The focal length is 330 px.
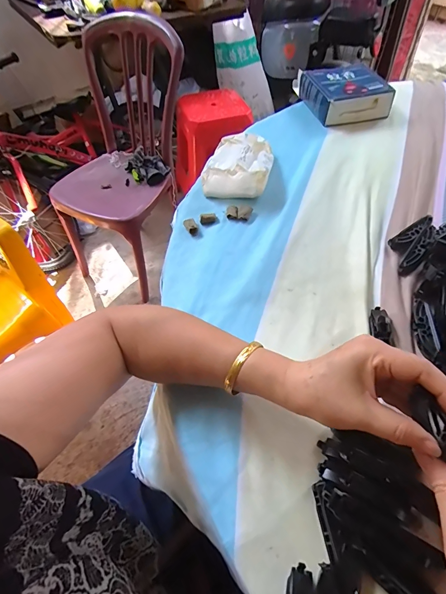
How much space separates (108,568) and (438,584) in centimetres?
24.6

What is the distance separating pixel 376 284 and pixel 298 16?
2.30 m

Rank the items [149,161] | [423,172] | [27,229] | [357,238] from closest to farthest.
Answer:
[357,238]
[423,172]
[149,161]
[27,229]

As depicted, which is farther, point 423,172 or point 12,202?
point 12,202

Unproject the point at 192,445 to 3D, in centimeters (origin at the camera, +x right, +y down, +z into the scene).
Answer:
(-3.0, 14.5, 32.4)

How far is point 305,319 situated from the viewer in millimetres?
397

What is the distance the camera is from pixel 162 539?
44.9cm

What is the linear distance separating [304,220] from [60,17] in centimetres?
167.2

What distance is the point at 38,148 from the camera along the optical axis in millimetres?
1683

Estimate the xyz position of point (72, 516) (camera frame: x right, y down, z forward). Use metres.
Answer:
(-0.111, 0.162, 0.245)

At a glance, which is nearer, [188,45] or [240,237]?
[240,237]

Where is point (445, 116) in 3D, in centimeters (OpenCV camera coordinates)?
(45.1, -36.5, 67.0)

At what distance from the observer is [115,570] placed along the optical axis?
10.39 inches

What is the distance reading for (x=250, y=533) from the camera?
0.28 m

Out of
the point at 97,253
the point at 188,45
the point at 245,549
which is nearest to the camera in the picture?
the point at 245,549

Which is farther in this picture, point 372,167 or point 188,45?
point 188,45

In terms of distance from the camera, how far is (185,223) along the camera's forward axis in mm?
500

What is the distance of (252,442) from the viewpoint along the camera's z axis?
31.6cm

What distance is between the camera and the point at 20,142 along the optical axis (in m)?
1.67

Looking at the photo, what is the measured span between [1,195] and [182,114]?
988 mm

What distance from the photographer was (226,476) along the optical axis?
0.993ft

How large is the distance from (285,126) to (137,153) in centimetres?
76.1

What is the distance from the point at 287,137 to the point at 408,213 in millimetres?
278
